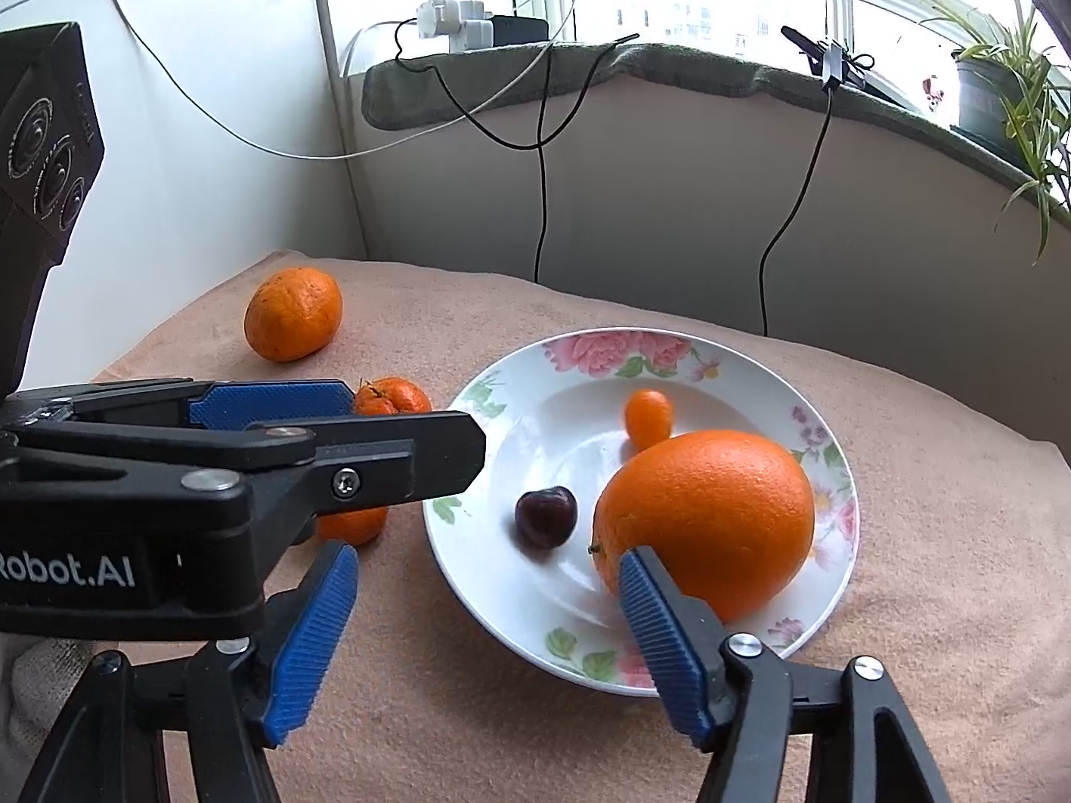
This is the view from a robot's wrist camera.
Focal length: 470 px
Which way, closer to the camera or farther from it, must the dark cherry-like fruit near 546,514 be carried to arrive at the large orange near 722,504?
closer
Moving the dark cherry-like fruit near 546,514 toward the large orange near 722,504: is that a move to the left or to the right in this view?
right
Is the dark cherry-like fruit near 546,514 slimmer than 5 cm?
Yes.
